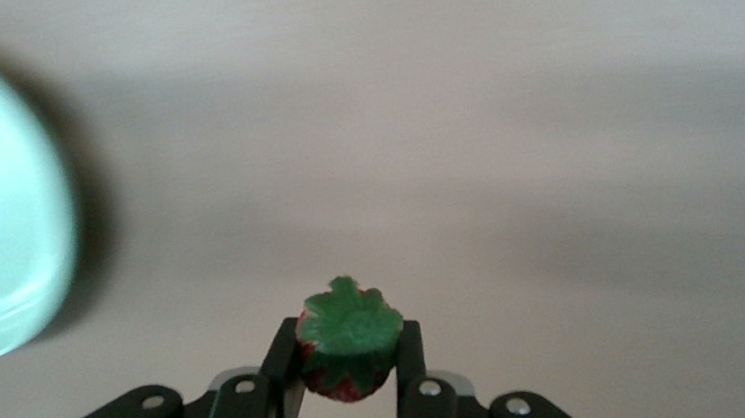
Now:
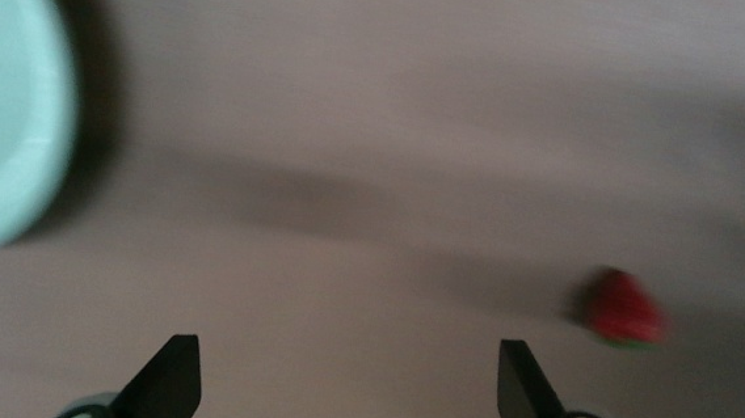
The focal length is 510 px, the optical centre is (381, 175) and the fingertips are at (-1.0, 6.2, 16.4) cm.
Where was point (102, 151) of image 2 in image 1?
[102, 246]
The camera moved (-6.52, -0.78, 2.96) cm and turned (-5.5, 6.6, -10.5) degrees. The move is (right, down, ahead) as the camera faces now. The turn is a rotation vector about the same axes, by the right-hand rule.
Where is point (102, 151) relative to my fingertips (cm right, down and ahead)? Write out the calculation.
In image 1: (102, 246)
Lens distortion: small
Corrected for the turn = (102, 246) rotated by (5.5, -6.6, 10.5) degrees = (17, 139)
Parallax in x = 17 - 102 = -85 px
Pixels from centre = 17 - 381 = -364 px
Depth = (focal length · move right - pixels from centre · move ahead) / parallax = (510 · (-6.52) - (-364) · 2.96) / (-85) = (-3325.2 - (-1077.44)) / (-85) = -2247.76 / (-85) = 26.4 cm
Right of the camera = (x - centre x) · depth / focal length = (102 - 381) · 26.4 / 510 = -14.4 cm
Down from the camera = (y - centre y) · depth / focal length = (151 - 175) · 26.4 / 510 = -1.2 cm
From the fingertips = (right, down, depth) - fingertips = (-14.4, -1.2, 26.4) - (-1.0, 6.2, 16.4) = (-13.4, -7.4, 10.0) cm
Between the fingers? no
